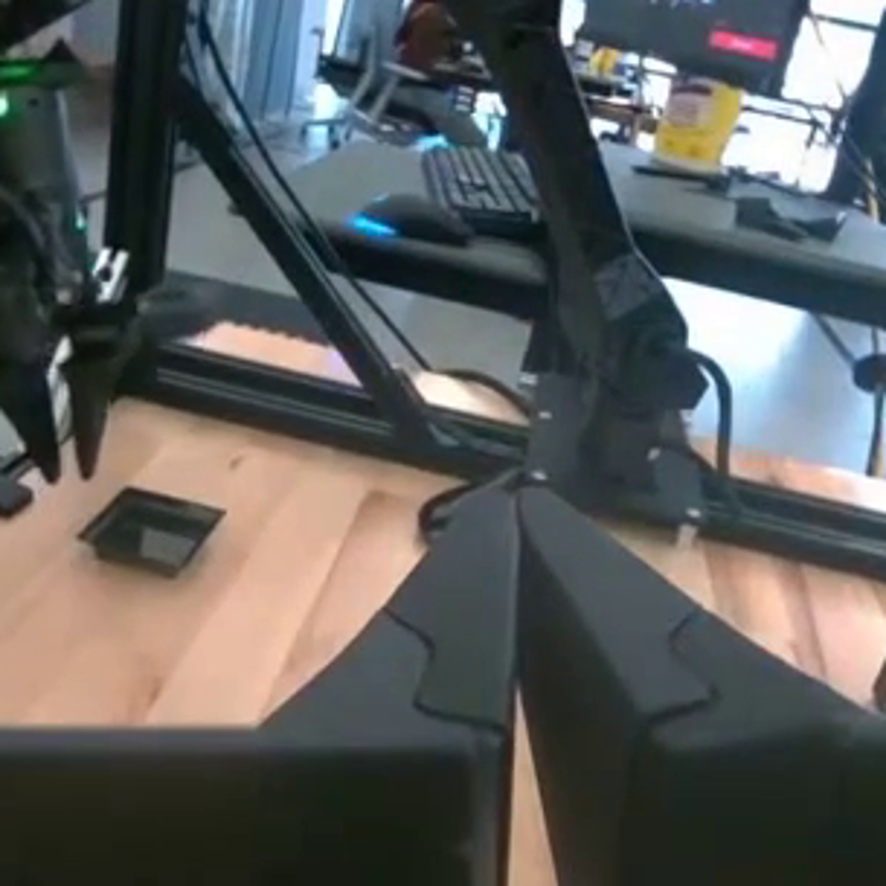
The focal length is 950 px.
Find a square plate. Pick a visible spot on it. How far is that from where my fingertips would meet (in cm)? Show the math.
Where the fingertips would meet: pixel (519, 528), depth ≈ 10.9 cm
Square plate: pixel (152, 533), depth ≈ 52.2 cm
Forward = object depth - fingertip depth = 52.2 - 10.9 = 41.3 cm
Right of the fingertips ≈ -16.3 cm
Down from the fingertips ≈ 7.3 cm
Distance = √(forward² + right² + down²) = √(41.3² + (-16.3)² + 7.3²) = 45.0 cm
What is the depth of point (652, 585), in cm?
8.0
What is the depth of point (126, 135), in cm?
61.7
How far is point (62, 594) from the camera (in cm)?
47.5
